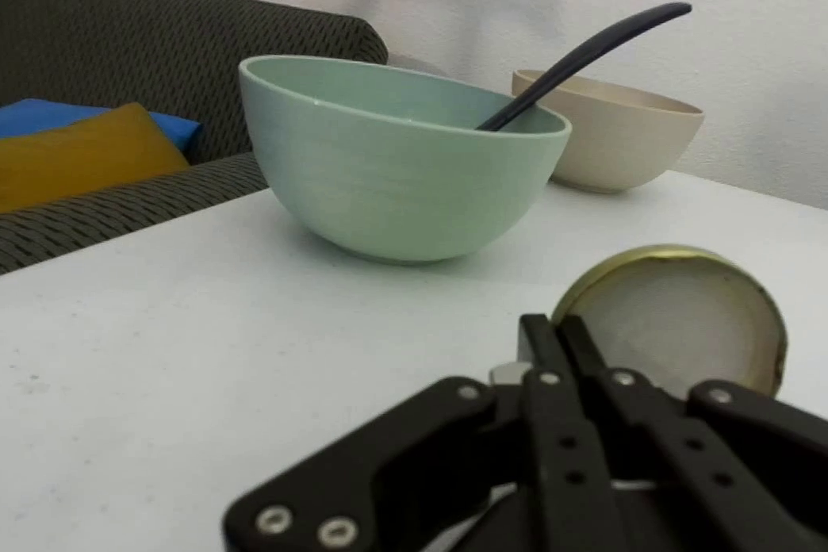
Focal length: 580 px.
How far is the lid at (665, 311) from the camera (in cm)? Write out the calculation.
Real size ≈ 6.8 cm
Edge pixels: (583, 274), (785, 365)
Size in pixels = √((785 - 583)² + (365 - 274)²) = 222 px
Depth = focal length × real size / size in pixels = 580 × 6.8 / 222 = 17.8 cm
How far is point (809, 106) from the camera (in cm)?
70.3
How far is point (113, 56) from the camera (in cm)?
78.3
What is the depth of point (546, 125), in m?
0.287
